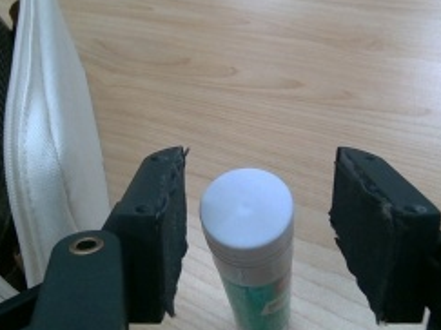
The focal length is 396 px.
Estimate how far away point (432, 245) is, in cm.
7.2
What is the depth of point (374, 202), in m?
0.08
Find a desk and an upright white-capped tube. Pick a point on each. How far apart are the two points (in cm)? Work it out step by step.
Desk: pixel (351, 73), depth ≈ 27.8 cm
Upright white-capped tube: pixel (249, 251), depth ≈ 10.1 cm
Gap across the image ≈ 11.5 cm
Depth gap = 27.8 - 10.1 = 17.7 cm
Straight-line distance = sqrt(gap across the image^2 + depth gap^2) = sqrt(11.5^2 + 17.7^2) = 21.1 cm
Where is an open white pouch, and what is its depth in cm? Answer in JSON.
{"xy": [39, 118], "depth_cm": 12.9}
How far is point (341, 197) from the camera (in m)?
0.10
